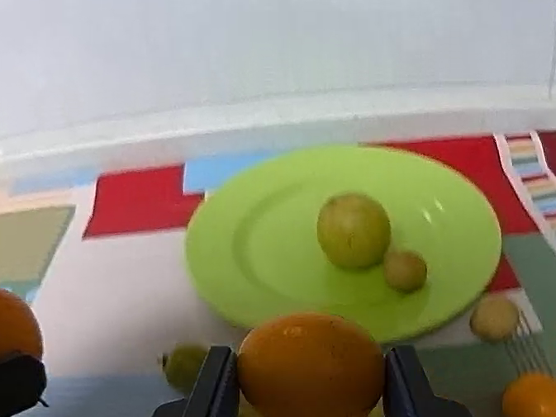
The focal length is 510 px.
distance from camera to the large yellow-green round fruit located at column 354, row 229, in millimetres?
That's 316 mm.
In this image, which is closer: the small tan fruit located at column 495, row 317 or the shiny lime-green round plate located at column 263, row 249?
The small tan fruit is nearer the lens.
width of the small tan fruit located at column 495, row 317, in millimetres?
Roughly 30 mm.
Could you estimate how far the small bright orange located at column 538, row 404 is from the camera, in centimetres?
21.9 cm.
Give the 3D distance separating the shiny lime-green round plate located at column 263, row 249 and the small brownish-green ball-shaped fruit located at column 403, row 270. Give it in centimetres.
About 10.6 cm.
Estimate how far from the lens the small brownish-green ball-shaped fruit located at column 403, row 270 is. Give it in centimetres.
The small brownish-green ball-shaped fruit located at column 403, row 270 sits about 30.7 cm away.
